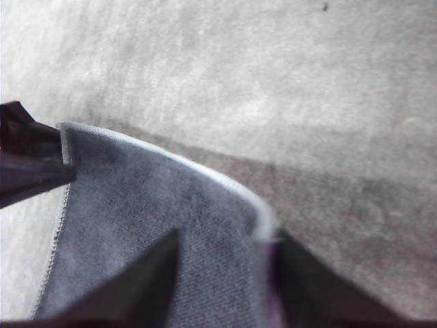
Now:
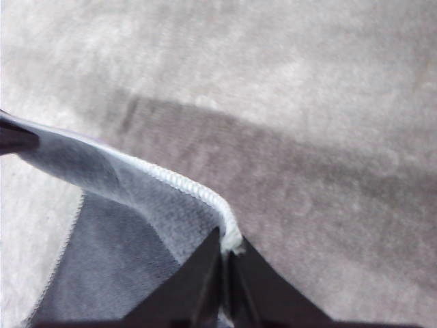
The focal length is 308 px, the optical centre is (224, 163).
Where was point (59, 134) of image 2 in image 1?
moved
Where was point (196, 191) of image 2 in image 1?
moved
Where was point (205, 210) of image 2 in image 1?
moved
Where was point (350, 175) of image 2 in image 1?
[327, 234]
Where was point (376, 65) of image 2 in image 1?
[347, 99]
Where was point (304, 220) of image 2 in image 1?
hidden
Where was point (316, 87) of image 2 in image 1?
[282, 127]
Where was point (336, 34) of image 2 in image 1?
[300, 65]
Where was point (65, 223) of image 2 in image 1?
[39, 283]
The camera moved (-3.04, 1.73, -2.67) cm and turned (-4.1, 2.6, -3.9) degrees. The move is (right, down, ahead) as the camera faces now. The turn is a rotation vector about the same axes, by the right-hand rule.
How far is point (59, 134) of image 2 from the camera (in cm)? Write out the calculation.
Match in image 1: it moved, so can't triangulate
Depth by eye ≈ 18.2 cm
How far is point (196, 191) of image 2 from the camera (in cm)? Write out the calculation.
Match in image 1: it moved, so can't triangulate
Depth by eye ≈ 13.5 cm
